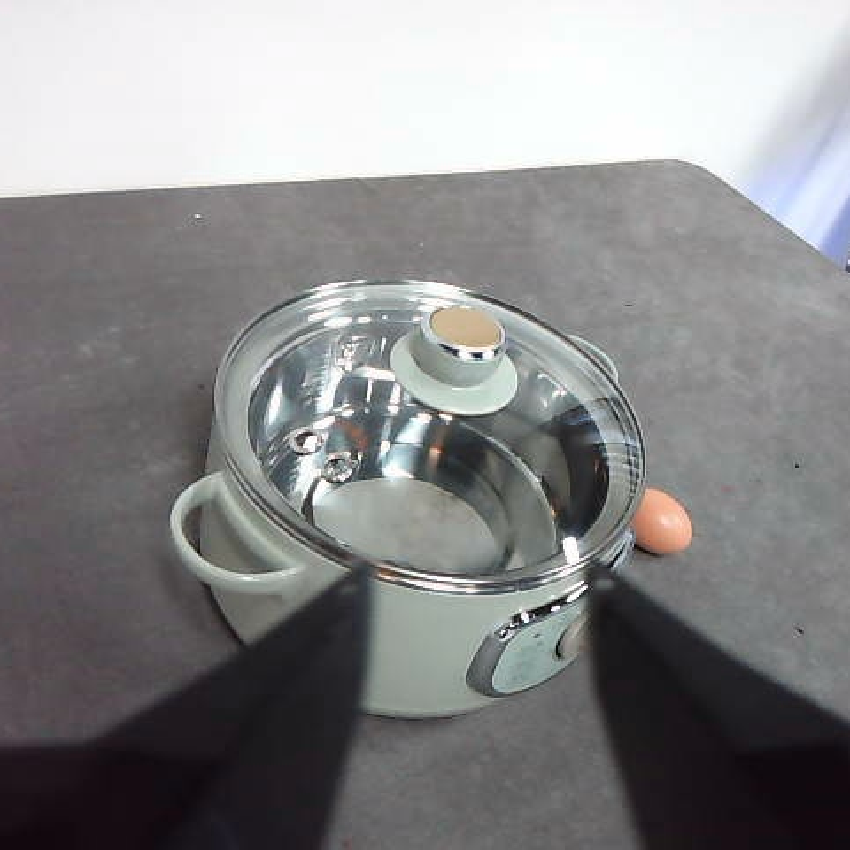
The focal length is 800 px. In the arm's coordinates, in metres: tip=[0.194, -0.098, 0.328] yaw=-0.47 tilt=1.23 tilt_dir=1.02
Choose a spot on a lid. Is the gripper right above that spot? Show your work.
Lid: pixel (432, 438)
Spot straight below the gripper: below the picture
Error right in the picture: about 0.026 m
Error up in the picture: about 0.327 m
Picture right, in the arm's axes = (cos(yaw), sin(yaw)) = (cos(-0.47), sin(-0.47)) = (0.892, -0.453)
Picture up, in the arm's axes = (-sin(yaw), cos(yaw)) = (0.453, 0.892)
Move = error right * picture right + error up * picture up = 0.026 * (0.892, -0.453) + 0.327 * (0.453, 0.892) = (0.171, 0.280) m
New position = tip + move = (0.194, -0.098) + (0.171, 0.280) = (0.365, 0.182) m
Distance to move = sqrt(0.171^2 + 0.280^2) = 0.328 m
Lined up (within 0.02 m)? 0.328 >= 0.02, so no
